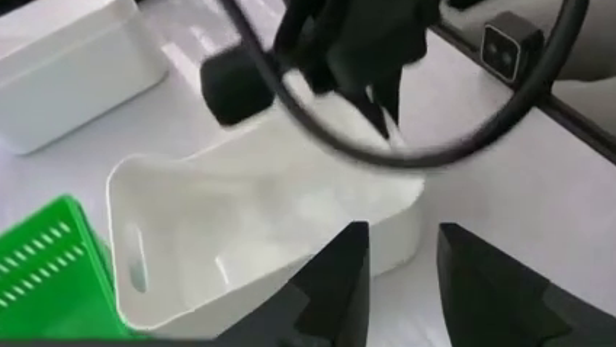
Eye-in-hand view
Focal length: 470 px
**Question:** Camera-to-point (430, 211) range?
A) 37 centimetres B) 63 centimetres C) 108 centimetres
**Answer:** A)

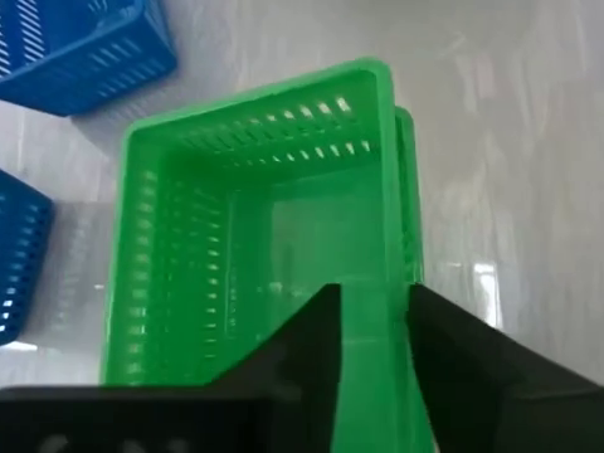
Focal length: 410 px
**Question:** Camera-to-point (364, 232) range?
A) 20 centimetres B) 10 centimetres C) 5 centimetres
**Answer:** A)

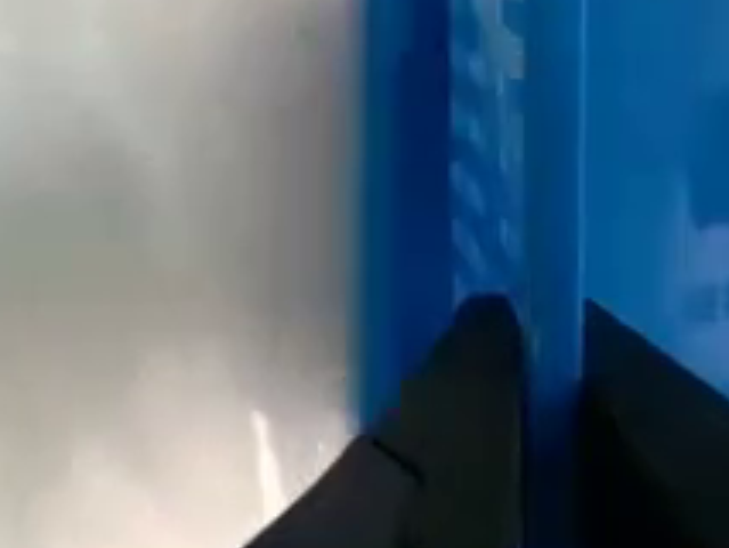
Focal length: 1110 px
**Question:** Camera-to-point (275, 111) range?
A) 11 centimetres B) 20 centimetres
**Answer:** B)

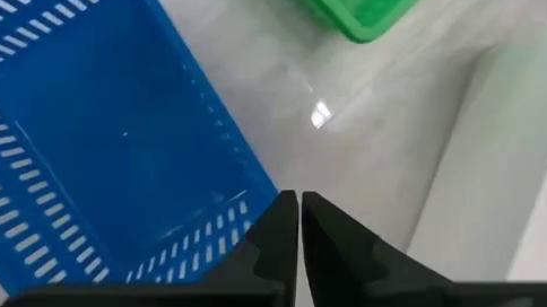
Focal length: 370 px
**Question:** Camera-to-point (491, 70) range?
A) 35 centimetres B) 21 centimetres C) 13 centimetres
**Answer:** B)

